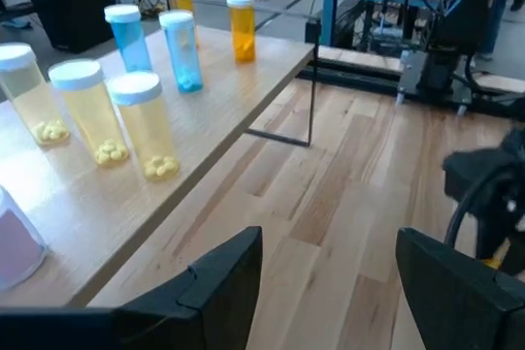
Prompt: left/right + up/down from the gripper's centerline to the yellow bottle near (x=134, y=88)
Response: left: 101 mm and up: 44 mm

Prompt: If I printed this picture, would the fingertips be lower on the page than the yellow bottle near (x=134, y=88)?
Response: yes

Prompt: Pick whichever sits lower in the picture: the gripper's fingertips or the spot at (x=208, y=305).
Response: the spot at (x=208, y=305)

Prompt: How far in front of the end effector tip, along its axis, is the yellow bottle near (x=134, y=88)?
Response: approx. 86 mm

